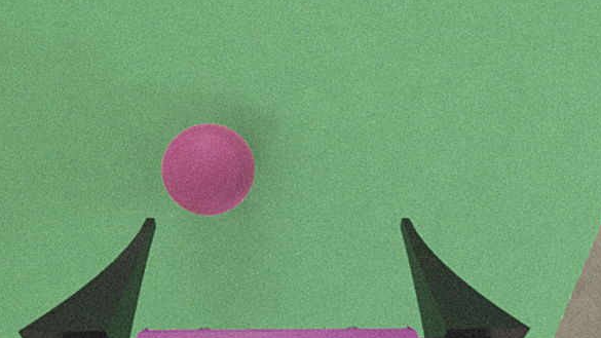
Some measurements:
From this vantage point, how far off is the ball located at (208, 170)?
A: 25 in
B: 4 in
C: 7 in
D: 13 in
C

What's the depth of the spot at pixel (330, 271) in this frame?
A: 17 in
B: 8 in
B

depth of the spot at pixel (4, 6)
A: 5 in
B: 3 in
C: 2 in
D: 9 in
D

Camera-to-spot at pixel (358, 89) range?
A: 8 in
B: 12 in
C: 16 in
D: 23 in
A

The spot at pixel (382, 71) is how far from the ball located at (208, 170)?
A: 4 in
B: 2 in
A

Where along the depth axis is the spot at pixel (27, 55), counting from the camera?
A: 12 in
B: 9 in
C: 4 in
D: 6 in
B

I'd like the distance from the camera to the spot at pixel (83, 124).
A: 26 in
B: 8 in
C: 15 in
B

